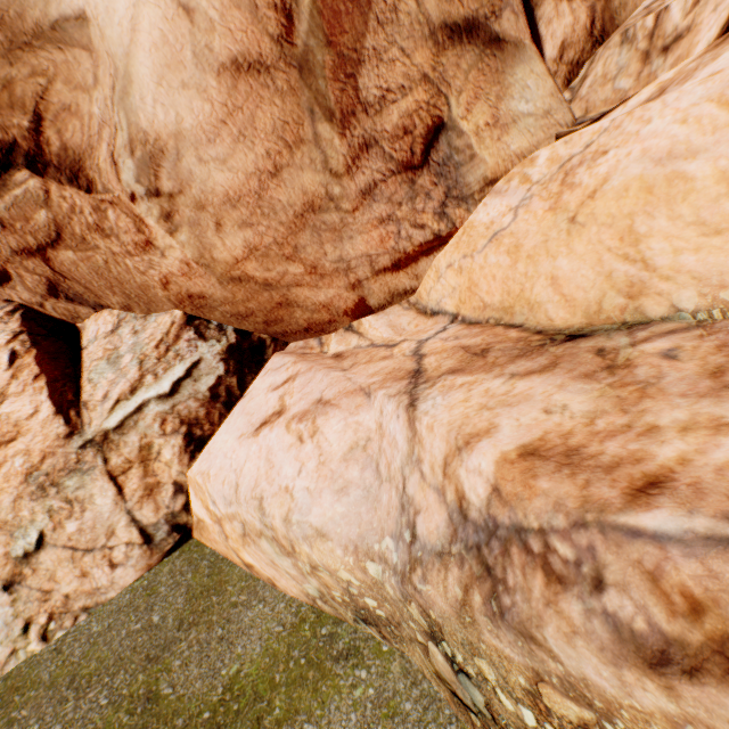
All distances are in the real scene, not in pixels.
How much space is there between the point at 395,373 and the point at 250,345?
12.0 feet

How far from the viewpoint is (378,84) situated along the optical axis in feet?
18.7

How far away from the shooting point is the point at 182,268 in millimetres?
6328

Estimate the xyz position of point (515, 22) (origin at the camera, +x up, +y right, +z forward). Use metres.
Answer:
(6.21, 2.74, 6.61)

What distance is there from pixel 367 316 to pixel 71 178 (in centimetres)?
531

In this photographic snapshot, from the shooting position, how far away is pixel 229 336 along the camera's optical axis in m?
7.43

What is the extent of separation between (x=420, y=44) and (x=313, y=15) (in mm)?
1990

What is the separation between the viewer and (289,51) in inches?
192

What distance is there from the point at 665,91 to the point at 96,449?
9.67 metres

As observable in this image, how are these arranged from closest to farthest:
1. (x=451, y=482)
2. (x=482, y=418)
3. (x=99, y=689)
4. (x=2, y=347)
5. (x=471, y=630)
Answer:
(x=471, y=630)
(x=451, y=482)
(x=482, y=418)
(x=99, y=689)
(x=2, y=347)

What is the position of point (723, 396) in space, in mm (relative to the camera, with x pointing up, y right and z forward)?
(-202, 2236, 2268)

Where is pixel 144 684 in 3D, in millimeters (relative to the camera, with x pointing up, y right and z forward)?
(-4229, -2917, 4824)

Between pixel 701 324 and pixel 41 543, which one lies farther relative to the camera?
pixel 41 543

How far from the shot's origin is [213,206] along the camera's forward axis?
571 centimetres

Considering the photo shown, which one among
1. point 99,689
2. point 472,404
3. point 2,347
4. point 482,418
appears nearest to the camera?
point 482,418

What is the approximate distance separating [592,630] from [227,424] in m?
6.26

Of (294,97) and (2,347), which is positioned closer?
(294,97)

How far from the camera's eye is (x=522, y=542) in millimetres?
2270

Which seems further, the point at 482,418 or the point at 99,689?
the point at 99,689

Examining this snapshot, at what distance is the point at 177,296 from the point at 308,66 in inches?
171

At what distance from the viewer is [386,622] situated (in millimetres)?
4055

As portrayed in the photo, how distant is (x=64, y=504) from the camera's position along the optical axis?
598 centimetres

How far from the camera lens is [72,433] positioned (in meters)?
6.10
